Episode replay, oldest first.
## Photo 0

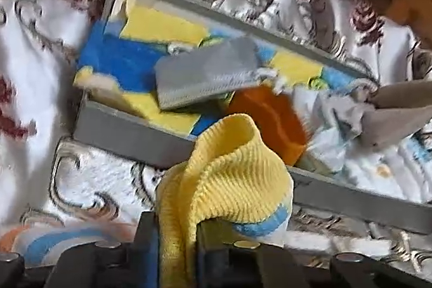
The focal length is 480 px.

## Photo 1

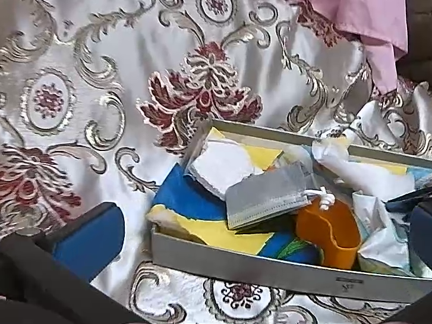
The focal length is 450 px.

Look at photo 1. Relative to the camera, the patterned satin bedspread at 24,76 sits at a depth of 0.47 meters.
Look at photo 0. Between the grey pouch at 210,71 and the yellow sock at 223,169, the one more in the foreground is the yellow sock.
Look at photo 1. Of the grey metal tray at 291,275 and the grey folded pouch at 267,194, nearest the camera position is the grey metal tray.
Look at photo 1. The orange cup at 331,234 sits 0.37 meters from the camera.
